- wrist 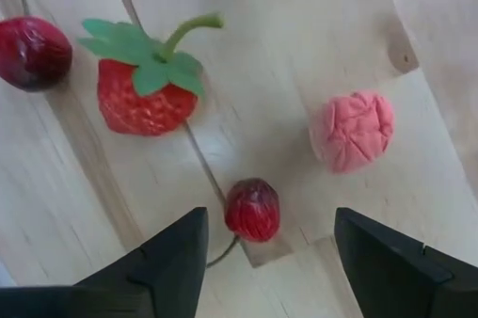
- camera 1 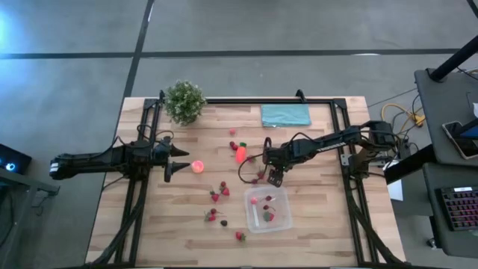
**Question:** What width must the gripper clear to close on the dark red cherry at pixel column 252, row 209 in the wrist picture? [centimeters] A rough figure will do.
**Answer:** 2 cm.

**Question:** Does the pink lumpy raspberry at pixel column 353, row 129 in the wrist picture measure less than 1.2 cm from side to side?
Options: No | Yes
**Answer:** No

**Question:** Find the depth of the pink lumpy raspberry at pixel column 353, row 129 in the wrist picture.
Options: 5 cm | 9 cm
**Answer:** 9 cm

